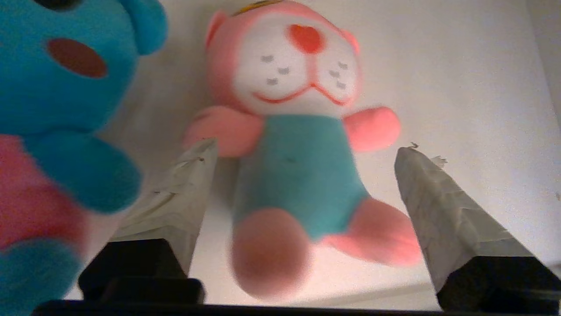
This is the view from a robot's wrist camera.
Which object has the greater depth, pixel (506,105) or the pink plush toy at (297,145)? pixel (506,105)
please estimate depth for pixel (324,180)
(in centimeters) 19.8 centimeters
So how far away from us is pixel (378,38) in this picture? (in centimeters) 36.0 centimeters
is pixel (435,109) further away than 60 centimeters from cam no
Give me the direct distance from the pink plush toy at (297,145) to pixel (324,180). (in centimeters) 3.1 centimeters
